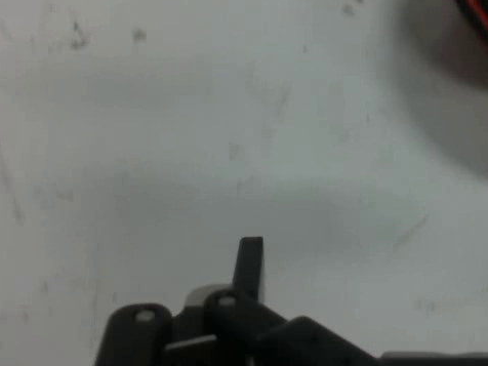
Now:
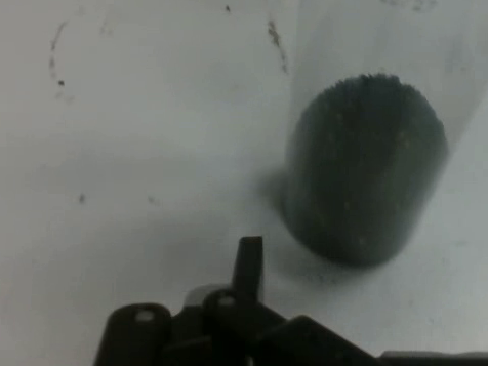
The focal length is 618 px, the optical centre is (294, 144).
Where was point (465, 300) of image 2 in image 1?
out of view
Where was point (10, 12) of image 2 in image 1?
out of view
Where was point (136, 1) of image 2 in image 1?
out of view
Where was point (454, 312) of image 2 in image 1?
out of view
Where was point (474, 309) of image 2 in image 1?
out of view
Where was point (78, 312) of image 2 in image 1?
out of view
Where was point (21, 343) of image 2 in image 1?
out of view
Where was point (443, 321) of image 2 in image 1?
out of view
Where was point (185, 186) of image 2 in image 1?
out of view
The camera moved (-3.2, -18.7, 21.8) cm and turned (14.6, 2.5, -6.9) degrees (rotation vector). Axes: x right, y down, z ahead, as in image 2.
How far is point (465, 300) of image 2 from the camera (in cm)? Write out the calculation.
In image 1: out of view, so can't triangulate
Estimated depth ≈ 26.4 cm
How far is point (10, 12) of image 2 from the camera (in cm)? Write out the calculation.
In image 1: out of view, so can't triangulate
Estimated depth ≈ 33.9 cm
